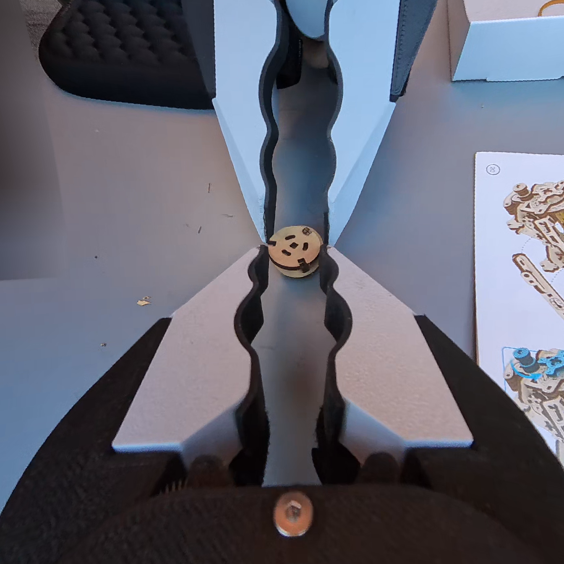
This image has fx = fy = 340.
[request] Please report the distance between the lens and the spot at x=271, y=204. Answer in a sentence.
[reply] The depth is 15.3 centimetres.
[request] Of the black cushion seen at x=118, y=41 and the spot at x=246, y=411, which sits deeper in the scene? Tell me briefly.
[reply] Looks like the black cushion seen at x=118, y=41.
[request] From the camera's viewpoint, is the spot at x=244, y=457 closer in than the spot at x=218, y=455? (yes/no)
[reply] no
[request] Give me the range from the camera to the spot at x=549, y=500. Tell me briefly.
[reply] Somewhere near 5.3 centimetres.
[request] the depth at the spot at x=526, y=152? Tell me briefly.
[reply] About 16.8 centimetres from the camera.
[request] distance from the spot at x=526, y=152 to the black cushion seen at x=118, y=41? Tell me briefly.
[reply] Best guess: 26.0 centimetres.
